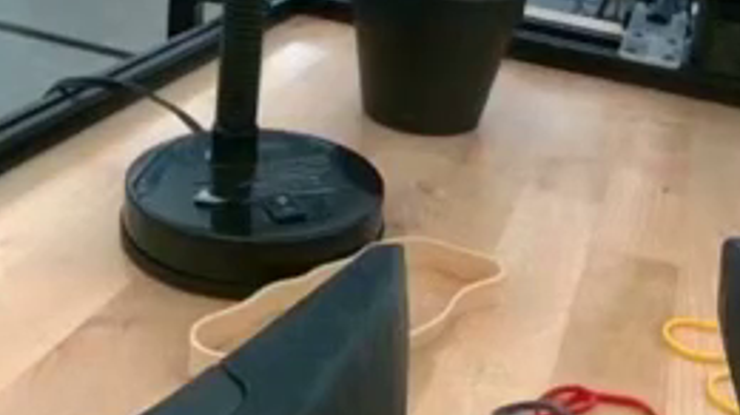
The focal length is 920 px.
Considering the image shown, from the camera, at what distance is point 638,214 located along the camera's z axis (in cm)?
52.9

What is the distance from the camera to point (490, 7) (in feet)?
1.805

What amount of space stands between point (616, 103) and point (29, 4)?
10.012 ft

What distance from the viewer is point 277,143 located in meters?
0.498

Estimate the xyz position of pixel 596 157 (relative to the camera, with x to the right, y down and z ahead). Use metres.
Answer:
(0.150, -0.033, 0.596)

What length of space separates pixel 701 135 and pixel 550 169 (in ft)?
0.503

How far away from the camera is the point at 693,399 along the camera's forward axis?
38.1 cm

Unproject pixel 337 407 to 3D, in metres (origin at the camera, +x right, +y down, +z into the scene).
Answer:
(-0.002, 0.015, 0.074)

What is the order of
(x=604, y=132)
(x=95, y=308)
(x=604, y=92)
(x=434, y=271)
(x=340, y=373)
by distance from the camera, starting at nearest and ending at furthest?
(x=340, y=373)
(x=95, y=308)
(x=434, y=271)
(x=604, y=132)
(x=604, y=92)

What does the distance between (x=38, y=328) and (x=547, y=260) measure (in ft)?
0.784

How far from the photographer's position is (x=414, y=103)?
0.587 metres

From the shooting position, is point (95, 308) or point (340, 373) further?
point (95, 308)

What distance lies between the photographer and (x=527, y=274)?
0.461 m

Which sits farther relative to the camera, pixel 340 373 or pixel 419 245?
pixel 419 245

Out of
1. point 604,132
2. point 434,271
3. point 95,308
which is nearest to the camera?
point 95,308

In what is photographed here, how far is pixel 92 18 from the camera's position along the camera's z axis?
10.755 ft

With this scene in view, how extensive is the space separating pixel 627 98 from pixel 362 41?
0.777 feet

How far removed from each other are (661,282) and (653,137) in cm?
20.0

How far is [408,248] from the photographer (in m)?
0.453

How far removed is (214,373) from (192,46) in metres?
0.594

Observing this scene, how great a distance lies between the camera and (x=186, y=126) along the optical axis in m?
0.566

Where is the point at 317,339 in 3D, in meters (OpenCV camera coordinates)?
(-0.004, 0.011, 0.082)

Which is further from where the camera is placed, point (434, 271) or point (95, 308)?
point (434, 271)
